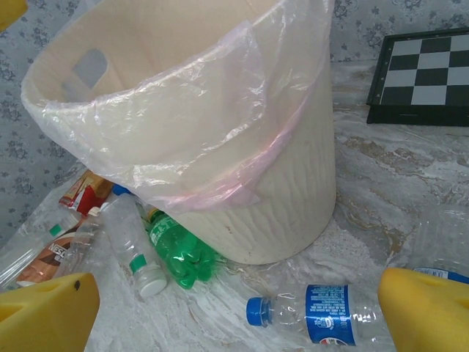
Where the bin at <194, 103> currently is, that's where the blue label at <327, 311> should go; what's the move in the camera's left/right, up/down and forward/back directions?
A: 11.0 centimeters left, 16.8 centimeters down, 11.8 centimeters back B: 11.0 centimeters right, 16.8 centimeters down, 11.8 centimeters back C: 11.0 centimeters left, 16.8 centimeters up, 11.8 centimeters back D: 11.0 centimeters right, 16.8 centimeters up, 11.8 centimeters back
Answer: C
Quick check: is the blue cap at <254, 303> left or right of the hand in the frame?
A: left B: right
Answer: B
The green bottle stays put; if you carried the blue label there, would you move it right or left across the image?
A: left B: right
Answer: A
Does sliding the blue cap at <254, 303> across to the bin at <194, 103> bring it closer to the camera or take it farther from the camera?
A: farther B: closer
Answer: B
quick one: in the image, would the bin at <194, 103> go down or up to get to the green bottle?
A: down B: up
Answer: A
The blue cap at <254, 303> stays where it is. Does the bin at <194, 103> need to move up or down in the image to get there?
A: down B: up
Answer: A
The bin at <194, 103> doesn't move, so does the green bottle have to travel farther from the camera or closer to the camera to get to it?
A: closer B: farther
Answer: A
